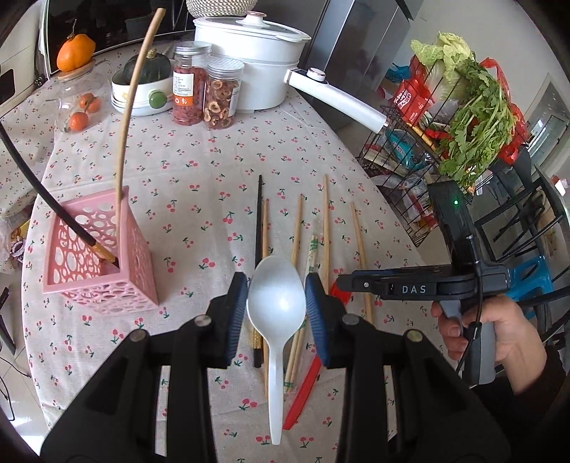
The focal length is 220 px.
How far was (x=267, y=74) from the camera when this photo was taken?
323 mm

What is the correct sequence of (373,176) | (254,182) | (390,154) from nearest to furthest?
(254,182) < (390,154) < (373,176)

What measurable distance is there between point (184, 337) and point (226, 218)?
0.669ft

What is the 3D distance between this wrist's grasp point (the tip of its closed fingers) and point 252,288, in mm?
14

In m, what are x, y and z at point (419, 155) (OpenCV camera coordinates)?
(0.323, -0.154, 0.398)

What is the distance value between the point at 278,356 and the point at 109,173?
1.031 ft

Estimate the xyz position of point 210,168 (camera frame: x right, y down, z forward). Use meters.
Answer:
(-0.094, -0.080, 0.299)

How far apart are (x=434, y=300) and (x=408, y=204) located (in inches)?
15.93

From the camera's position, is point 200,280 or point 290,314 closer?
point 290,314

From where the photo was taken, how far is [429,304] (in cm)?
25.2

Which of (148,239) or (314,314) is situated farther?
(148,239)

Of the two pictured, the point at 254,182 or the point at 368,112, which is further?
the point at 368,112

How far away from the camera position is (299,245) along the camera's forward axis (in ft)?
0.88

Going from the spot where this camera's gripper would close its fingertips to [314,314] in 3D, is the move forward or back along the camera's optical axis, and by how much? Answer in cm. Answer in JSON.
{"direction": "back", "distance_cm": 4.0}

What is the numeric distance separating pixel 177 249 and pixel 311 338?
17.4cm

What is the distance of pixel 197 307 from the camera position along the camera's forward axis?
19.7 centimetres

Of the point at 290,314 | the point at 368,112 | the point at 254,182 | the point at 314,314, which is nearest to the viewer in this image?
the point at 314,314

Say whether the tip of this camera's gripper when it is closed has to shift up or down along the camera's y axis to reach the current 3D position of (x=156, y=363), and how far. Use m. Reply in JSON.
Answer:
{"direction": "down", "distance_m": 0.018}

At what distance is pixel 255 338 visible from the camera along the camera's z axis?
0.625 ft

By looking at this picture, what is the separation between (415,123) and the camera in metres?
0.37

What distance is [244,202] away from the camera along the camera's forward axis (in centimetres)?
28.3

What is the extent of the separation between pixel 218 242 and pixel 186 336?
0.18 m

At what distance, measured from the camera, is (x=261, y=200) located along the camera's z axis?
290 mm

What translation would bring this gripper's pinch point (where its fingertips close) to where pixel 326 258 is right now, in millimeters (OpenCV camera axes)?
(63, 7, 129)

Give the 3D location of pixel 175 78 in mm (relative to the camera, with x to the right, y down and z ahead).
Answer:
(-159, -231, 264)

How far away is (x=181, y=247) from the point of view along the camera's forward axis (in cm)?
22.6

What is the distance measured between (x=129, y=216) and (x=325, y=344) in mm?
153
